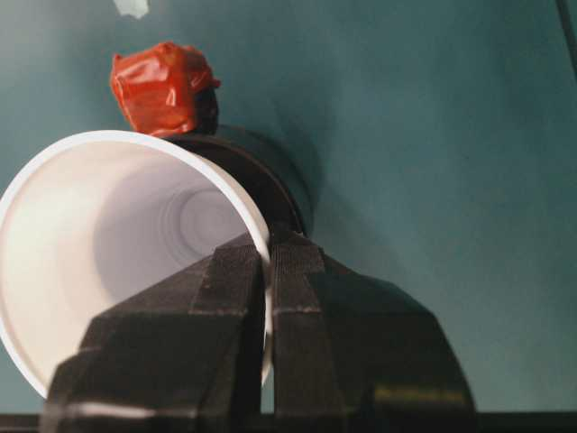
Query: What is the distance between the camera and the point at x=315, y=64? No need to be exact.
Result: 21 centimetres
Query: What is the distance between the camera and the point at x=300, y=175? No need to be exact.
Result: 22 centimetres
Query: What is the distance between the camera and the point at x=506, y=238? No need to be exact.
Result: 23 centimetres
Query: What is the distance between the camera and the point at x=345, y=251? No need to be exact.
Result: 23 centimetres
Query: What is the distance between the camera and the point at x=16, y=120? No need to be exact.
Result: 23 centimetres
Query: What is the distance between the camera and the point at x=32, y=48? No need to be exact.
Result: 22 centimetres
